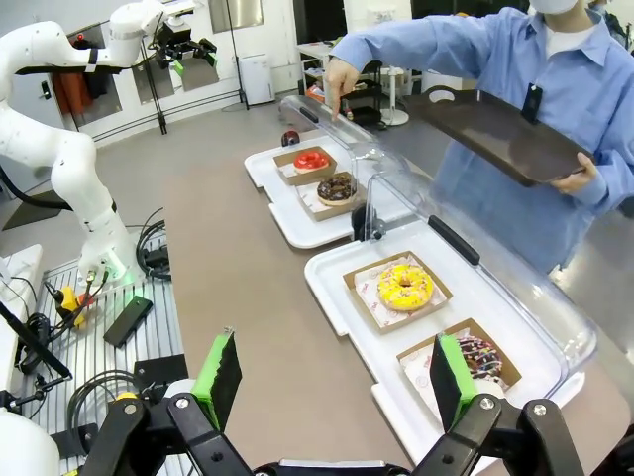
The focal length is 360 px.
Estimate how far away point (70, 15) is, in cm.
269.9
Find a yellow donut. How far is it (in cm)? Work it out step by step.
Location: (406, 287)
Edges: (378, 288), (432, 288)
Size in the image = 432 - 378 = 54 px
True size ≈ 9.0 cm
Depth = focal length * true size / size in the image = 360 * 9.0 / 54 = 60.0 cm
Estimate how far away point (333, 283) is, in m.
0.636
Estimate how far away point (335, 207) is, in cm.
77.7
